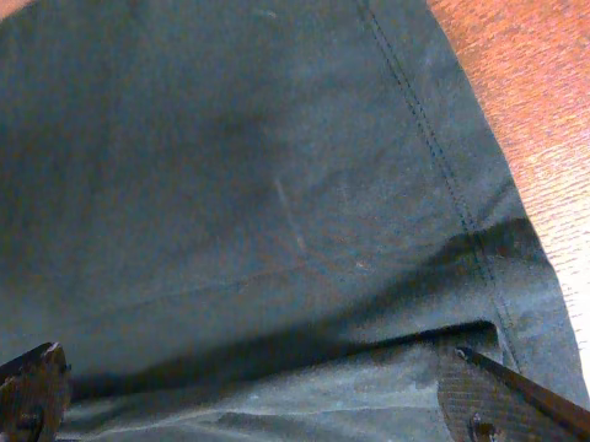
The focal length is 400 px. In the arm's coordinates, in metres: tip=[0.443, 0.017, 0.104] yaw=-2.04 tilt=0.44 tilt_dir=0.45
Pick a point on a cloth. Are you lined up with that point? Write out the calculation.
Cloth: pixel (191, 189)
Going straight down, the gripper lands at: (335, 253)
Gap right in the image: about -0.081 m
Gap up in the image: about 0.030 m
Image right, in the arm's axes = (cos(yaw), sin(yaw)) = (cos(-2.04), sin(-2.04)) = (-0.452, -0.892)
Image up, in the arm's axes = (-sin(yaw), cos(yaw)) = (0.892, -0.452)
Move = gap right * image right + gap up * image up = -0.081 * (-0.452, -0.892) + 0.030 * (0.892, -0.452) = (0.063, 0.059) m
Target = tip + move = (0.443, 0.017) + (0.063, 0.059) = (0.506, 0.076) m
Distance to move = sqrt(0.063^2 + 0.059^2) = 0.086 m
Lined up (within 0.02 m)? 0.086 >= 0.02, so no
